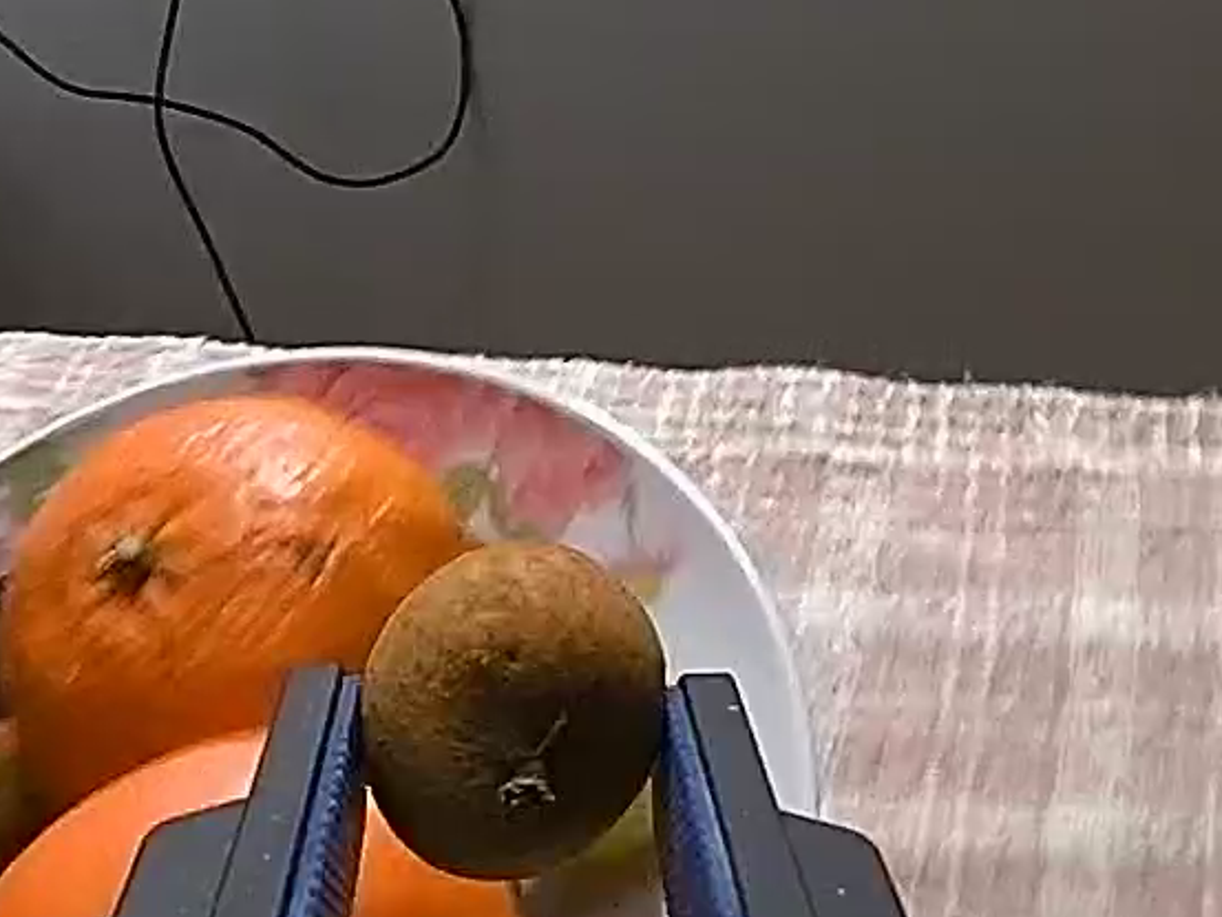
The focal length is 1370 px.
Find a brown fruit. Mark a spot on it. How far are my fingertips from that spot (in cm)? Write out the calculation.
Where the fingertips would meet: at (501, 741), depth ≈ 12.9 cm
Brown fruit: at (513, 701), depth ≈ 11.2 cm
Forward = object depth − fingertip depth = 11.2 − 12.9 = -1.7 cm
Right of the fingertips ≈ 0.1 cm
Down from the fingertips ≈ -0.8 cm
Total distance = √(forward² + right² + down²) = √((-1.7)² + 0.1² + (-0.8)²) = 1.9 cm
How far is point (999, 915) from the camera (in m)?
0.180
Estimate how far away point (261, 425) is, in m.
0.198
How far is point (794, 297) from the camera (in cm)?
63.2
